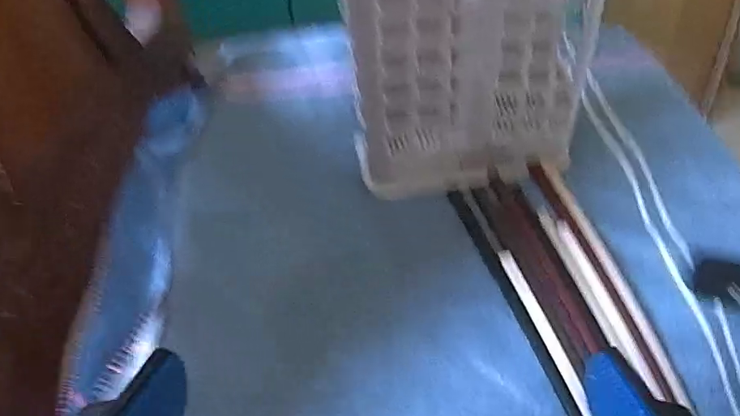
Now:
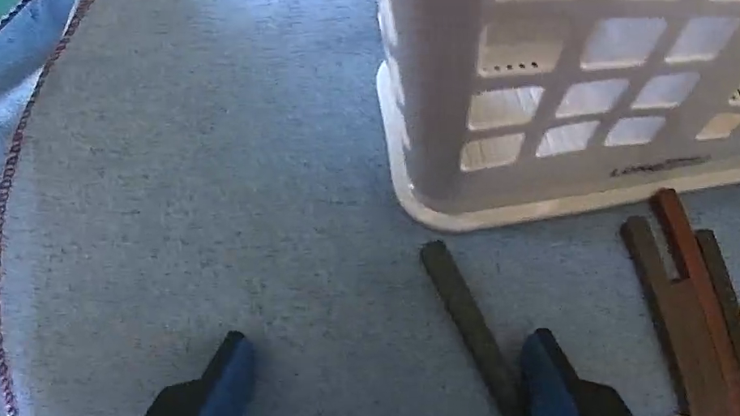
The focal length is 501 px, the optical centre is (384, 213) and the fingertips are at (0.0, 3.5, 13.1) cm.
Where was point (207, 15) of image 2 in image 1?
[276, 120]
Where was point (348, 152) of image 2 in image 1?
[343, 171]
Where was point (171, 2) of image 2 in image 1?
[258, 114]
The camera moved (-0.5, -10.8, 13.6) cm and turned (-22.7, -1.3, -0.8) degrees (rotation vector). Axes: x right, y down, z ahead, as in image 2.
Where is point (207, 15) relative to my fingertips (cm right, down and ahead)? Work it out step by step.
Match in image 1: (276, 120)
Lens distortion: too large to triangulate
Estimated depth ~ 17.5 cm
Right of the camera ~ -6.9 cm
Down from the camera ~ -7.7 cm
Offset = (right, down, depth) - fingertips = (-6.9, -7.7, 17.5) - (0.0, 3.5, 13.1) = (-6.9, -11.2, 4.4) cm
Between the fingers? no
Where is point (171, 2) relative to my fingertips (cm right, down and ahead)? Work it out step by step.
Match in image 1: (258, 114)
Lens distortion: too large to triangulate
Estimated depth ~ 18.0 cm
Right of the camera ~ -8.8 cm
Down from the camera ~ -8.7 cm
Offset = (right, down, depth) - fingertips = (-8.8, -8.7, 18.0) - (0.0, 3.5, 13.1) = (-8.8, -12.2, 4.9) cm
Between the fingers? no
